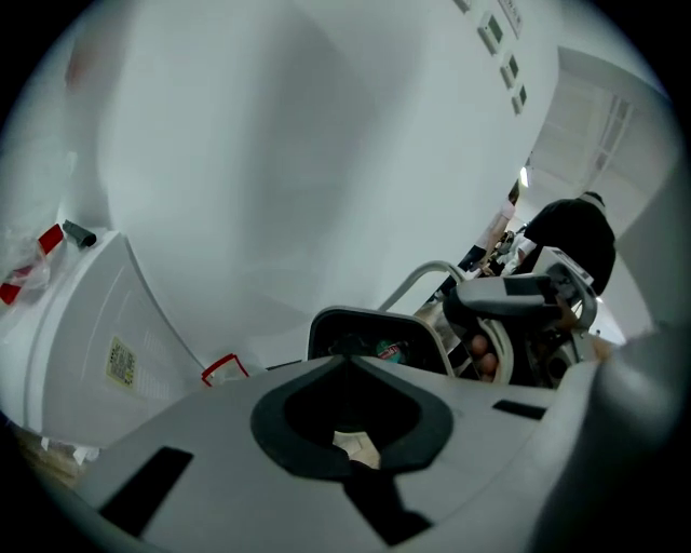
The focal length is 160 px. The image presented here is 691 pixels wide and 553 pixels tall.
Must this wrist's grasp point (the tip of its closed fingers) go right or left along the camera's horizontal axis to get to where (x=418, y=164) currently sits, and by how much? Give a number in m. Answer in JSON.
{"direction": "right", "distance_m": 0.143}

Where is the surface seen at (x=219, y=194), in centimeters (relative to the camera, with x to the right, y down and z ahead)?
(-17.9, -11.5, 18.5)

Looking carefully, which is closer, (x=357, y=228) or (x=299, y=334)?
(x=357, y=228)

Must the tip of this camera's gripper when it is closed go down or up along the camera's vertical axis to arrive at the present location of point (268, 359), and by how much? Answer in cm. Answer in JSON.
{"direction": "down", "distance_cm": 31.2}

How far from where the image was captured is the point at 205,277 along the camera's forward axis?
25.8 cm

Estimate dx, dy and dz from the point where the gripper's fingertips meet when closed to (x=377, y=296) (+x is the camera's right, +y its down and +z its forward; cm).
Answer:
(11.7, 2.8, 51.6)

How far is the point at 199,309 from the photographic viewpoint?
0.976ft

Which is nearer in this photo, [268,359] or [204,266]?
[204,266]

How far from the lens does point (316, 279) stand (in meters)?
0.406

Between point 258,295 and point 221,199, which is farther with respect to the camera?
point 258,295

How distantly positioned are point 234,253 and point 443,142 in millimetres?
475

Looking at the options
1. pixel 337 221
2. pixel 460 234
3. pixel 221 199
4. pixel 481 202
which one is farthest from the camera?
pixel 460 234

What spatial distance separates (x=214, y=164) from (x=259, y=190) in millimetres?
74

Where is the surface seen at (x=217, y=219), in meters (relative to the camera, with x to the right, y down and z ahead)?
(-0.196, -0.086, 0.206)

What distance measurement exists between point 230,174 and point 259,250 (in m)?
0.138

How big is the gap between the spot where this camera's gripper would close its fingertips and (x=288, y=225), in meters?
0.240

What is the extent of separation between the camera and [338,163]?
22.9 centimetres

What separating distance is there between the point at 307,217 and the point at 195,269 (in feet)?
0.752

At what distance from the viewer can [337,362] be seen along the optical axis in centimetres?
9.6

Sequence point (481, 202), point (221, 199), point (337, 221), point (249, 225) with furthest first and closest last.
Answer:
1. point (481, 202)
2. point (337, 221)
3. point (249, 225)
4. point (221, 199)

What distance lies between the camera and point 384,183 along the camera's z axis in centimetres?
28.8

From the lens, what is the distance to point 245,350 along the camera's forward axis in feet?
1.644

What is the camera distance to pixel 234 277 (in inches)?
11.49

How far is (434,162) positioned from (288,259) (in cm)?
38.2

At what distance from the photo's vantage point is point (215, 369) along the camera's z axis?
0.309 metres

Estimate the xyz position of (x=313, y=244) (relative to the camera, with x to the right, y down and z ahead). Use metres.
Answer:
(-0.065, -0.064, 0.326)

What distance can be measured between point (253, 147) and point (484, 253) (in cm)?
175.5
